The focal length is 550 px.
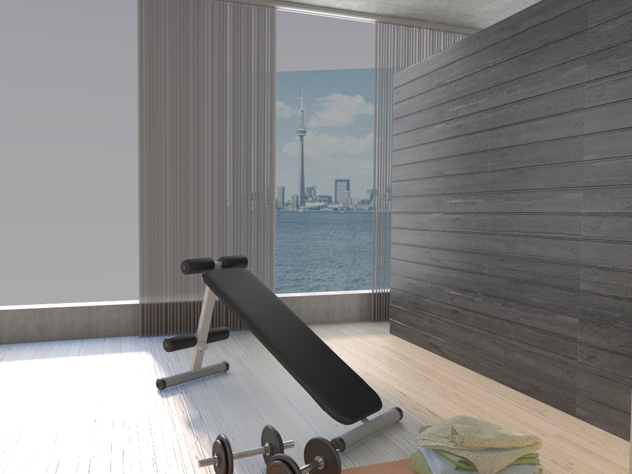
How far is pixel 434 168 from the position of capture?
3.91m

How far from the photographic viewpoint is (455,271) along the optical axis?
12.0 feet

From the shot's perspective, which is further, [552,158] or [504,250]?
[504,250]

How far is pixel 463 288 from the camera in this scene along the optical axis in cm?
359

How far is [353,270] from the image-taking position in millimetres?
34013

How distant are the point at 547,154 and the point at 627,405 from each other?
1273 mm

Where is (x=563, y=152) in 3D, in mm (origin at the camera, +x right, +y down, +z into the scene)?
(1255, -430, 2773)

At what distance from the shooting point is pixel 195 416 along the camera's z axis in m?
2.69

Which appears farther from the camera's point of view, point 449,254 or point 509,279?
point 449,254

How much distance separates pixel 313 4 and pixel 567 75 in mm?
2561

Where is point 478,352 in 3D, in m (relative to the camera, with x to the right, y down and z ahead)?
(1.03, 0.73, 3.45)

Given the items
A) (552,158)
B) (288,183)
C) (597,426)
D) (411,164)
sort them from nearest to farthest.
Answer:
(597,426)
(552,158)
(411,164)
(288,183)

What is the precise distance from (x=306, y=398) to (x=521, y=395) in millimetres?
1198

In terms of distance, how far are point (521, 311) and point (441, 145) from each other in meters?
1.33

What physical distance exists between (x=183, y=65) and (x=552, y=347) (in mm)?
3383

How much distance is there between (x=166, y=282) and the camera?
443 centimetres

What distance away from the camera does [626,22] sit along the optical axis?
7.97ft

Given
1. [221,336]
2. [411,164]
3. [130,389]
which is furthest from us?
[411,164]

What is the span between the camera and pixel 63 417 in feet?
8.73

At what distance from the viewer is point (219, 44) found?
14.7 feet

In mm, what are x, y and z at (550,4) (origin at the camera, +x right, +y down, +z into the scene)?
(1222, -1210, 2849)

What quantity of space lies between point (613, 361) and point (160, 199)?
3304 millimetres

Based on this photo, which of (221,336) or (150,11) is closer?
(221,336)
